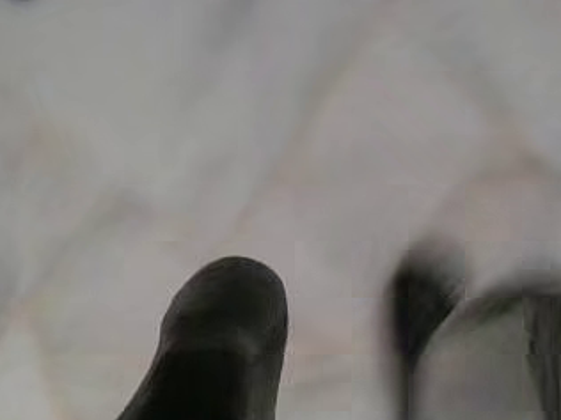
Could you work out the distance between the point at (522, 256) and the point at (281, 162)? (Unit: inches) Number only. 9.0
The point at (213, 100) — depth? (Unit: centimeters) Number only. 64.6
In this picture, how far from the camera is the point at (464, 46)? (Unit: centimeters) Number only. 62.6
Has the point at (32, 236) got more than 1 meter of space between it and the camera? No
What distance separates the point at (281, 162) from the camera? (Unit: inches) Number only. 25.2
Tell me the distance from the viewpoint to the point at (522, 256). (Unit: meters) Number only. 0.616
